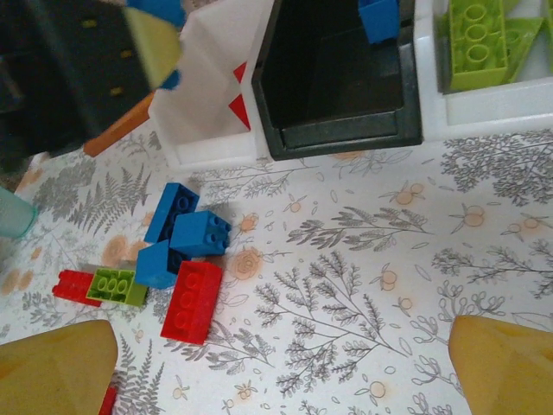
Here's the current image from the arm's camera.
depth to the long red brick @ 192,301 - 0.273 m
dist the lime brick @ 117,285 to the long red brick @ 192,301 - 0.103 m
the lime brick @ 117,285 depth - 0.328 m
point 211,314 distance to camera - 0.279 m
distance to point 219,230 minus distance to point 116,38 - 0.158 m
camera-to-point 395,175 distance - 0.259 m
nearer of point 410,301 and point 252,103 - Point 410,301
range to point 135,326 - 0.322 m
